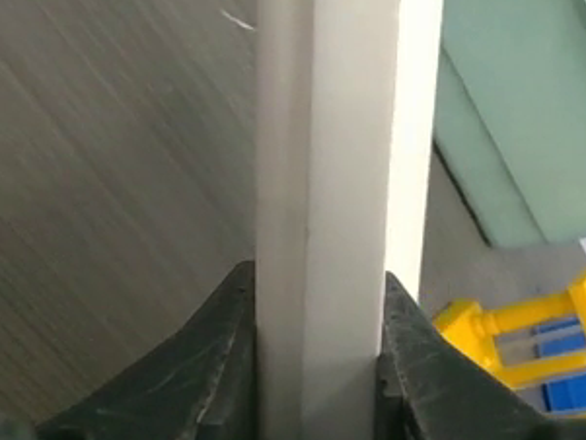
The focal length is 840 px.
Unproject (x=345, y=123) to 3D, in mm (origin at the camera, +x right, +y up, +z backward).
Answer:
(6, 11, -95)

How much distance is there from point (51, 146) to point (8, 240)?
0.135 feet

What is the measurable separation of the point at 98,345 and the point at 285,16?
20.4 cm

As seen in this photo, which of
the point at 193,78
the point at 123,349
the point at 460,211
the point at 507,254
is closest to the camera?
the point at 123,349

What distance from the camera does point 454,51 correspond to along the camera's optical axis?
525 mm

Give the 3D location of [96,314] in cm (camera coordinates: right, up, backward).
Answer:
(-6.4, -3.1, -28.0)

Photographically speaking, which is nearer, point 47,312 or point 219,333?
point 219,333

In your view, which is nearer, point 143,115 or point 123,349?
point 123,349

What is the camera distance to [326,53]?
93 mm

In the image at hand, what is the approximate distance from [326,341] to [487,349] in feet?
1.35

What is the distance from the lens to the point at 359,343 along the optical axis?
102mm

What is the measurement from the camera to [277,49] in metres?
0.10

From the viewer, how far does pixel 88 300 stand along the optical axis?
279mm

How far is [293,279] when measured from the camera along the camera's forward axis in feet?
0.33

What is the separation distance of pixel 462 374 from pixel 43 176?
0.21 metres

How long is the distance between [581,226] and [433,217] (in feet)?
0.34

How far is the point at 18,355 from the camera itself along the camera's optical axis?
0.824ft

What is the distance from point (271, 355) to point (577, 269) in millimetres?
743

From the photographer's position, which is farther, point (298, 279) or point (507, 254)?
point (507, 254)

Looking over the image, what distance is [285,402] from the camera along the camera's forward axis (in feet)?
0.35

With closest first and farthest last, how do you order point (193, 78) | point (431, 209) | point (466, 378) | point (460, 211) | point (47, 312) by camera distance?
1. point (466, 378)
2. point (47, 312)
3. point (193, 78)
4. point (431, 209)
5. point (460, 211)

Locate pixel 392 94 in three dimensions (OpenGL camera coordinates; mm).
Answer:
(11, 14, -94)

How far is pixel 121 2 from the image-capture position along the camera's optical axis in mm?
342
